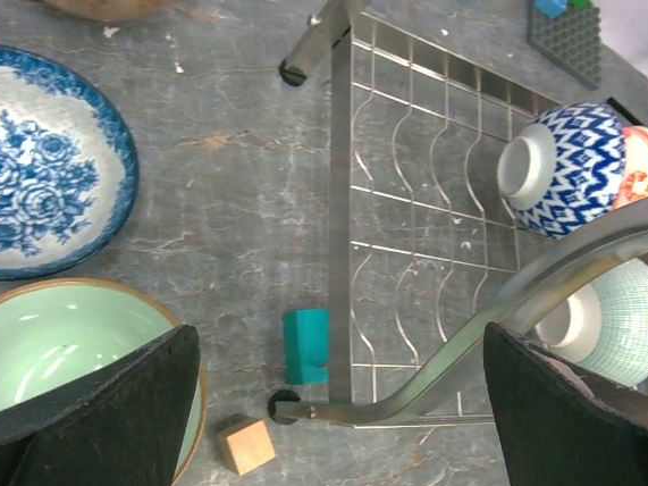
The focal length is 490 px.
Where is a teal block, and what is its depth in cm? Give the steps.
Location: (306, 320)
Edges: (305, 309), (305, 383)
Apparent span = 383 − 309 = 74 px
Real span ≈ 4.9 cm
Distance = focal length × real span ÷ apparent span = 490 × 4.9 ÷ 74 = 32.4 cm
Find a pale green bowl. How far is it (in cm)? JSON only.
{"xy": [52, 329], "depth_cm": 24.0}
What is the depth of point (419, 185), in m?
0.443
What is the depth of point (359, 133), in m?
0.419
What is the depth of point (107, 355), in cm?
26.4
